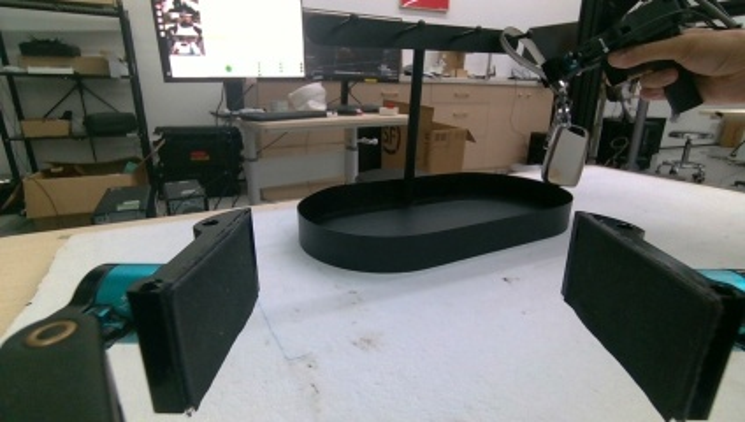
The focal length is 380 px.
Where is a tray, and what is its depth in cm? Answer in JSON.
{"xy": [431, 234], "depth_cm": 29.9}
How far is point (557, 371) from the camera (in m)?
0.199
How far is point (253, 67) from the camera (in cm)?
164.9
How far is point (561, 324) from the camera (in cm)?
24.1
